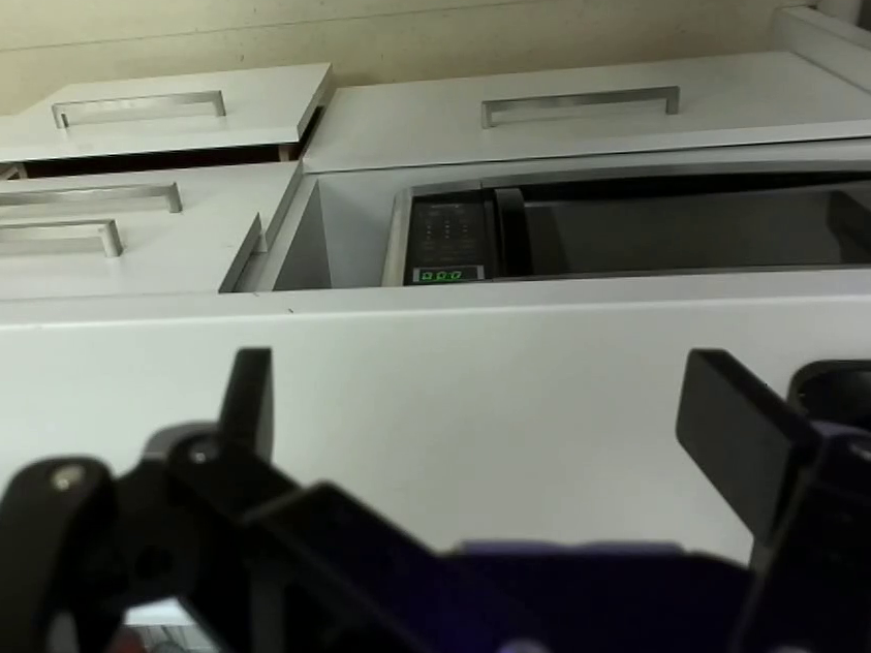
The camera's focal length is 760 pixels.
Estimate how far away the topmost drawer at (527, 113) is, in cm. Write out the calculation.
Real span ≈ 71.4 cm
Opposite edges: (318, 127), (863, 91)
Apparent span = √((863 − 318)² + (127 − 91)²) = 546 px
Depth = focal length × real span / apparent span = 760 × 71.4 / 546 = 99.4 cm
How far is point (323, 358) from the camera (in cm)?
57.8
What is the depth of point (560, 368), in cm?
56.5
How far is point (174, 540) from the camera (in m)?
0.114
